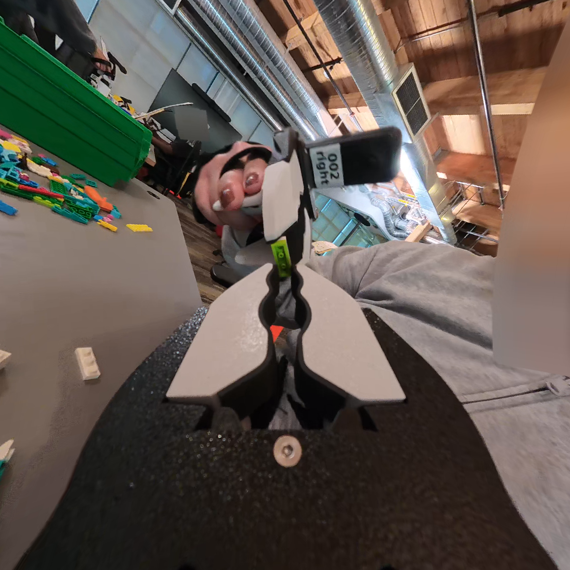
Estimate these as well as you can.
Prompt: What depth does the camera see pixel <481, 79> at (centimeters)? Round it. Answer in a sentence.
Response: Seen from the camera, pixel <481, 79> lies at a depth of 208 cm.

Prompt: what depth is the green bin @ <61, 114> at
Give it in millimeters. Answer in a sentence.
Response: The depth of the green bin @ <61, 114> is 395 mm.

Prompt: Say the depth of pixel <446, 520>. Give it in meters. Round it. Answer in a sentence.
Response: Looking through the camera, pixel <446, 520> is about 0.04 m away.

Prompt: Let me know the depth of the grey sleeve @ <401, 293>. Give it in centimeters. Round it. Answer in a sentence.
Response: The distance between the lens and the grey sleeve @ <401, 293> is 31 cm.

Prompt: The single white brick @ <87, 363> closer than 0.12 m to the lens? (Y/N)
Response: N

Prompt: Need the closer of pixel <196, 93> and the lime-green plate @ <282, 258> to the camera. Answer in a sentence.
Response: Comparing pixel <196, 93> and the lime-green plate @ <282, 258>, the smaller distance from the camera belongs to the lime-green plate @ <282, 258>.

